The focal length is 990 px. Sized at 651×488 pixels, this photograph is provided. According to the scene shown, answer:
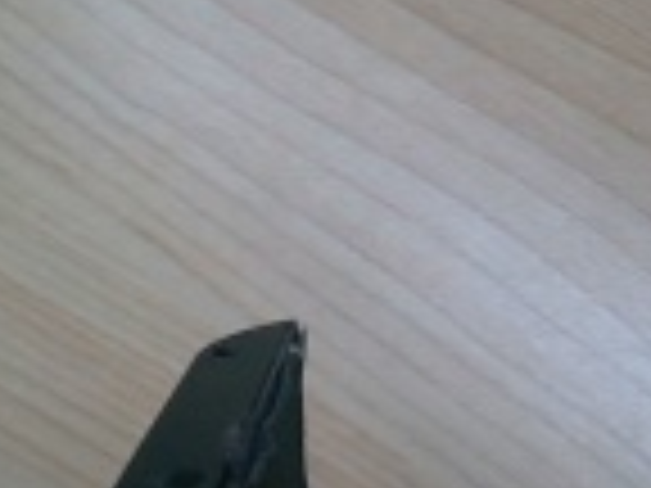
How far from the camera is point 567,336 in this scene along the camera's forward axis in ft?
0.54

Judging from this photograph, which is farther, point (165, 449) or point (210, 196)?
point (210, 196)

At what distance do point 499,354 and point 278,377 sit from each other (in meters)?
0.08

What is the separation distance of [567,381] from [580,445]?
11 millimetres

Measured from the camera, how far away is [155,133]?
0.19m

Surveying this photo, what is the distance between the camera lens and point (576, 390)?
16.2cm

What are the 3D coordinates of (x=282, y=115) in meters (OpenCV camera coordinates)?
(-0.007, -0.024, 0.190)

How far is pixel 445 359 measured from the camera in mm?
168

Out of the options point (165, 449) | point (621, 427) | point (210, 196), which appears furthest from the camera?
point (210, 196)

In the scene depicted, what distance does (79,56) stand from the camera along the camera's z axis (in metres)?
0.20

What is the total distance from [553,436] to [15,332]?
9.8 cm

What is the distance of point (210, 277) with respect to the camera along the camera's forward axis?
181 mm

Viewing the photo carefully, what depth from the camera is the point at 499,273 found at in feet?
0.56

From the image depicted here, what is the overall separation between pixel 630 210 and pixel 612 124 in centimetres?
1.7

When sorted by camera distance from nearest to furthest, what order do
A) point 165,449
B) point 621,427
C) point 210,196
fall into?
1. point 165,449
2. point 621,427
3. point 210,196

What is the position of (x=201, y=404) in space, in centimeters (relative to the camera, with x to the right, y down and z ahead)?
(-1.1, 1.4, 8.5)

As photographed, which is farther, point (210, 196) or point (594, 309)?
point (210, 196)

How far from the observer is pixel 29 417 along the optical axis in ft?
0.59

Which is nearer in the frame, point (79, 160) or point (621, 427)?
point (621, 427)

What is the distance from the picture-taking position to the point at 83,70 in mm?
201

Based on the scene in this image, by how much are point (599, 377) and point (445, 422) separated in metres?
0.03

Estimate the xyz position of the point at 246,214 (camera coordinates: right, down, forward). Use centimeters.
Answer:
(-1.4, -0.5, 18.4)

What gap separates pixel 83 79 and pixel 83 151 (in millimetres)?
15
